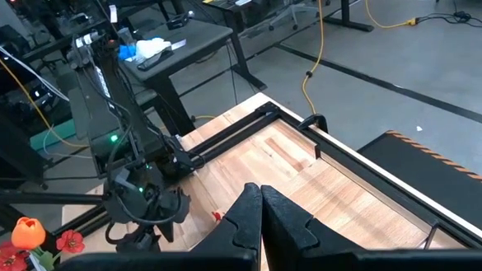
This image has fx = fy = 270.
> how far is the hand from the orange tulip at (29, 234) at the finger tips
36.7 centimeters
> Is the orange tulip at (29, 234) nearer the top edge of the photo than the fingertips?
no
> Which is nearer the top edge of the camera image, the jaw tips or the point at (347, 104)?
the point at (347, 104)
